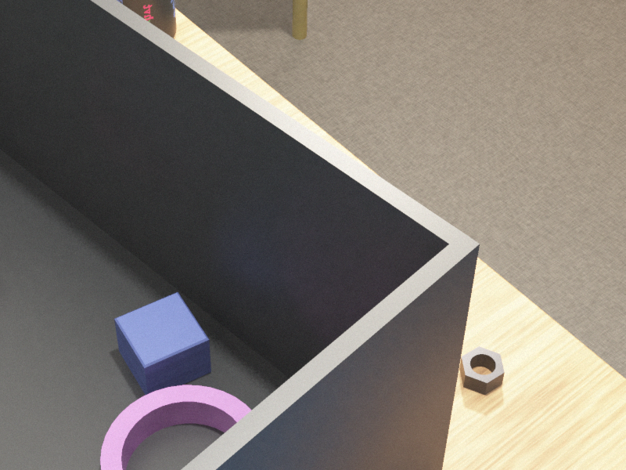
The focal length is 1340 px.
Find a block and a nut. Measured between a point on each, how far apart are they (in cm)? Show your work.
Block: at (163, 344), depth ≈ 83.8 cm
Nut: at (483, 361), depth ≈ 87.6 cm
Gap in the image plane ≈ 20.6 cm
Depth gap = 87.6 - 83.8 = 3.8 cm
Straight-line distance = √(gap in the image plane² + depth gap²) = √(20.6² + 3.8²) = 20.9 cm
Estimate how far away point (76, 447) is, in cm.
82.9
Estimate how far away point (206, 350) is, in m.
0.85
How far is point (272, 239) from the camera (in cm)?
78.1
